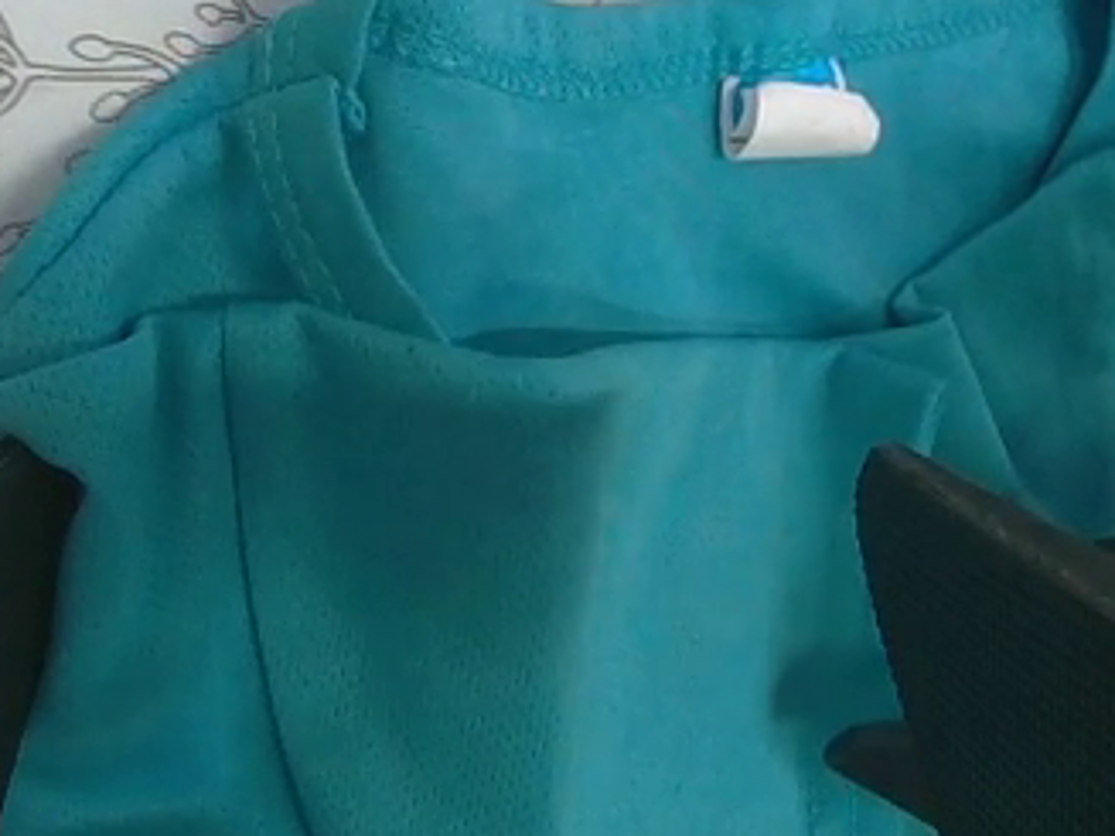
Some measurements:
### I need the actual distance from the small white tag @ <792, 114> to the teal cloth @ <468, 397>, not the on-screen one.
Just about 2.9 inches.

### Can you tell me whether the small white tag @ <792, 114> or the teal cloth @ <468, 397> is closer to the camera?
That would be the teal cloth.

